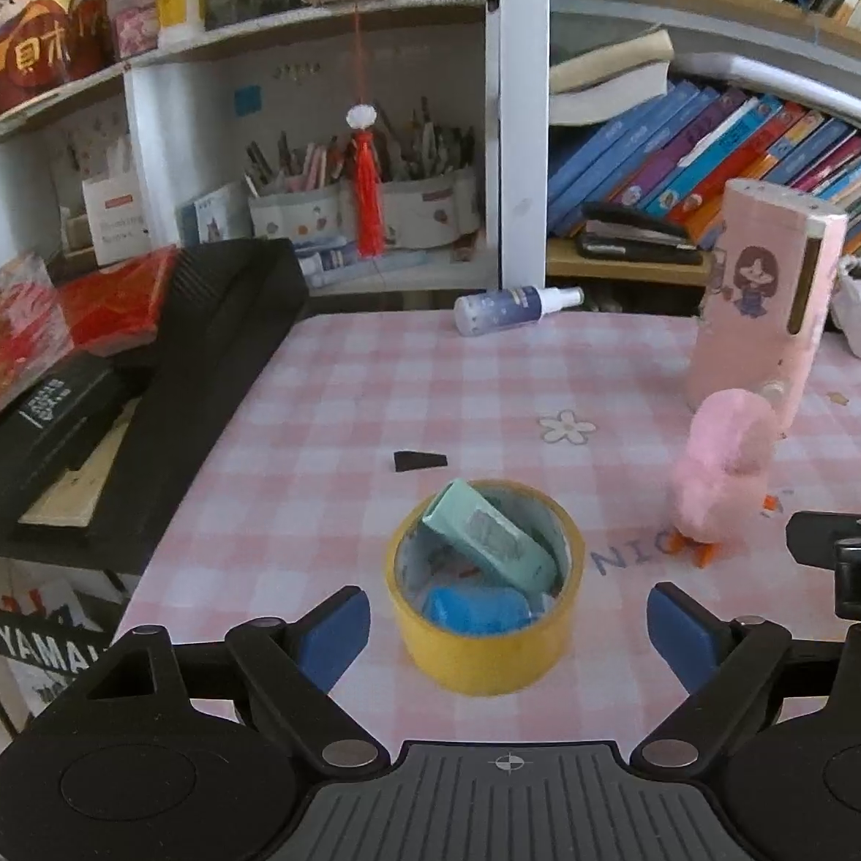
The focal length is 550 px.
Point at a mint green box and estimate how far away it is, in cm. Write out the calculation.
Pixel: (492, 535)
Edges: (478, 566), (514, 524)
Apparent size = √((514 - 478)² + (566 - 524)²) = 55 px
Actual size ≈ 2.5 cm
Distance = focal length × actual size / apparent size = 550 × 2.5 / 55 = 25.0 cm
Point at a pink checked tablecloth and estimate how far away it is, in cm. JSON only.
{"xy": [364, 396], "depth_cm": 38.6}
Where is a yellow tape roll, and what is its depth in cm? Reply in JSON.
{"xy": [485, 645], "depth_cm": 19.5}
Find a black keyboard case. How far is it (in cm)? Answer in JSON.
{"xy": [167, 396], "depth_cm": 33.3}
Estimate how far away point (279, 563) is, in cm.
26.9
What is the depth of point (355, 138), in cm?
39.1
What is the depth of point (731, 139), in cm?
46.4
